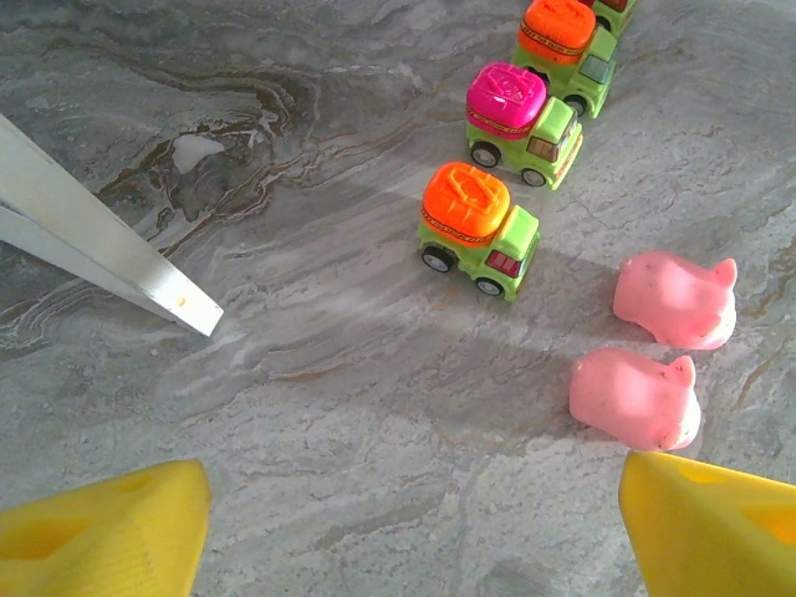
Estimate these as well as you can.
From the fingertips, the distance to the pink pig at (639,398) comes to 0.102 m.
Along the gripper's pointing direction, the white corner leg at (62,224) lies ahead of the fingertips by 0.028 m.
In the plane at right angles to the fingers, the tool must move to align with the white corner leg at (62,224) by 0.073 m to the left and 0.042 m up.
According to the wrist camera, the orange-topped truck at (470,229) sits relative to the claw's center line at 0.020 m up.
The estimated depth of the orange-topped truck at (470,229) from the camera is 0.170 m.
